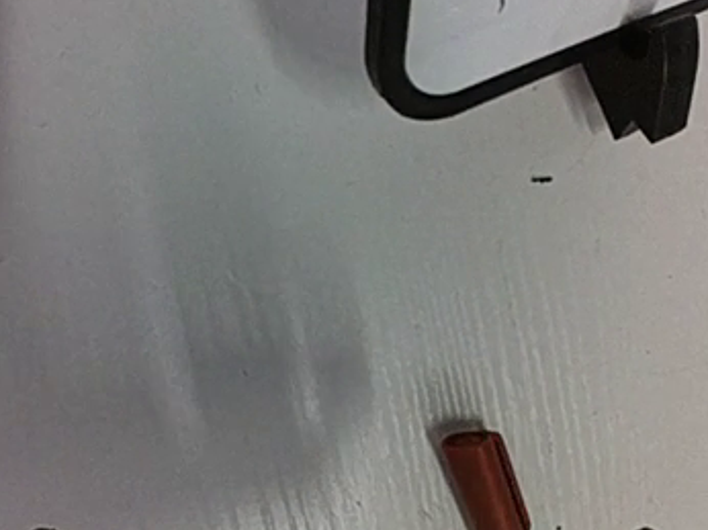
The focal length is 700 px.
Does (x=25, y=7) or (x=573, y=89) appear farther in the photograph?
(x=573, y=89)

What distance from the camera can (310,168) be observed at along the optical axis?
151 millimetres

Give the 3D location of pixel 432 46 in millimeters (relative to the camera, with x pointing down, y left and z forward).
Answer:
(-38, -14, 116)

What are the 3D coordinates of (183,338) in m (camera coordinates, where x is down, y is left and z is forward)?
(0.016, 0.036, 0.142)

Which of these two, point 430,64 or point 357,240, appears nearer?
point 430,64

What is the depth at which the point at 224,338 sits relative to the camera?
0.476 ft

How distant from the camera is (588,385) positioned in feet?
0.590

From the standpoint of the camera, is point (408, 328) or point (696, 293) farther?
point (696, 293)

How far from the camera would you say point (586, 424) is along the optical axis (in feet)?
0.590

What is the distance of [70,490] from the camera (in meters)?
0.134

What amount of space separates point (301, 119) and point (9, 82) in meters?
0.064

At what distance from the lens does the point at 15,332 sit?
0.130 m

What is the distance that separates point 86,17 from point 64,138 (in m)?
0.026

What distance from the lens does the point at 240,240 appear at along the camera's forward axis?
0.146 m

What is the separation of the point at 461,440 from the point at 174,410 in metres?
0.067

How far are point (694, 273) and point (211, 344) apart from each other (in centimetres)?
14.2

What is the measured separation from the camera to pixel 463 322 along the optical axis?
165 mm
